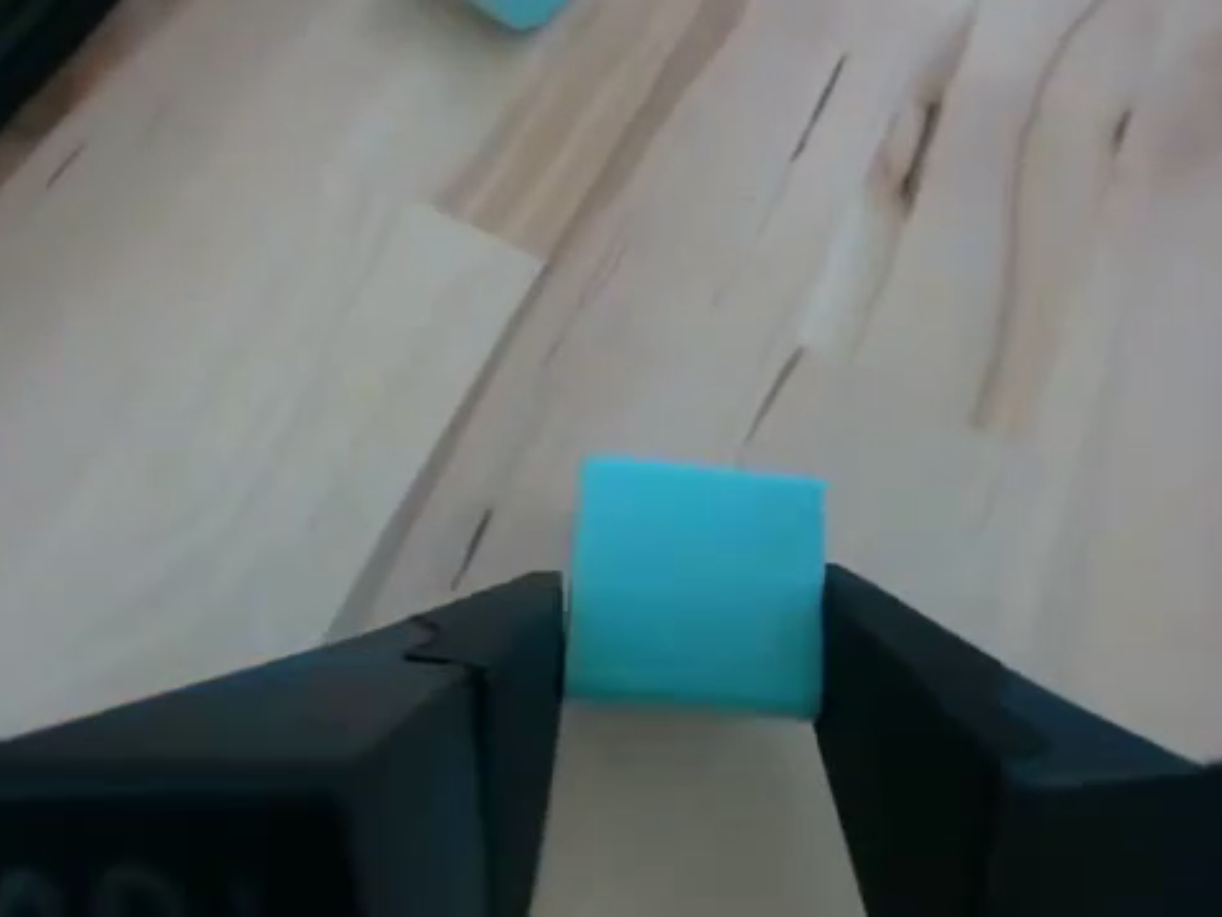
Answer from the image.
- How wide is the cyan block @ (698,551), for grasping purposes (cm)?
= 3.0
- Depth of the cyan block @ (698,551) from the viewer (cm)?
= 9.9
